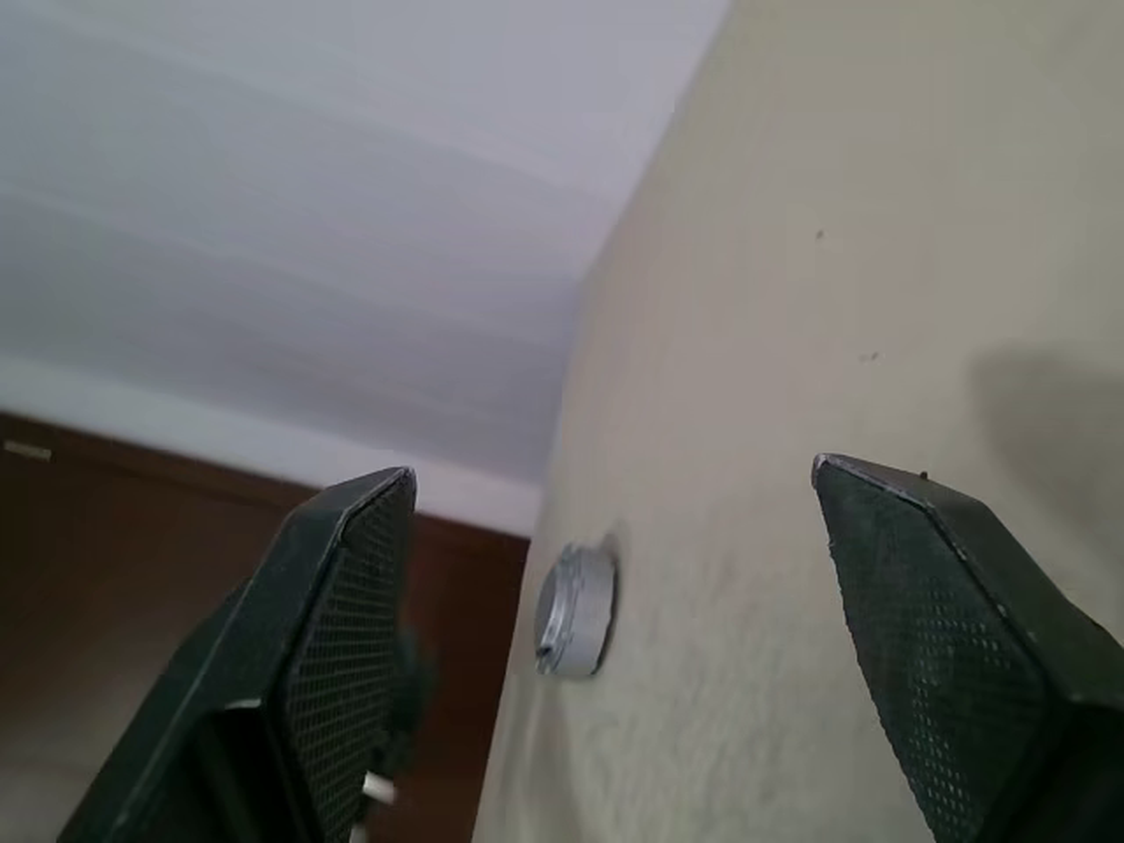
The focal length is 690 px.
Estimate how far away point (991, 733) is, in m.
0.06
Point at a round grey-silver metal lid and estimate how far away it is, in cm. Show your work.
Position in the image: (580, 589)
Edge pixels: (567, 674), (582, 547)
Apparent size = sqrt((582 - 567)^2 + (674 - 547)^2) = 128 px
Real size: about 7.7 cm
Depth = focal length * real size / apparent size = 690 * 7.7 / 128 = 41.5 cm
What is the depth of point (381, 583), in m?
0.09
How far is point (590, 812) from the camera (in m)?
0.37
